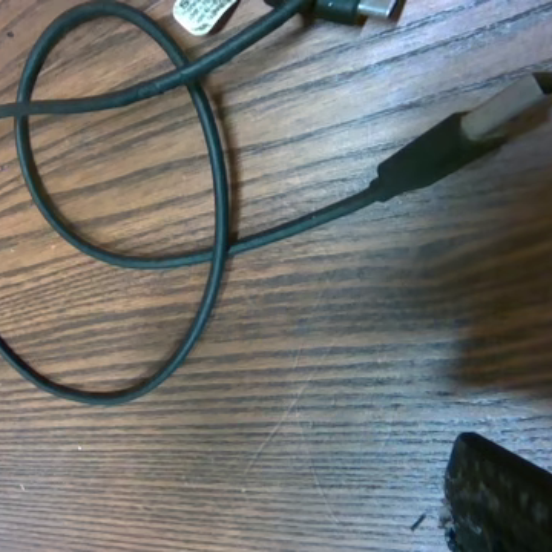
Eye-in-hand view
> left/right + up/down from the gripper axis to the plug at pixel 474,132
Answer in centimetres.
You'd move 5.0 centimetres to the right and 5.7 centimetres up.
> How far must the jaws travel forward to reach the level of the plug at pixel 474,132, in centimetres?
2.3 centimetres.
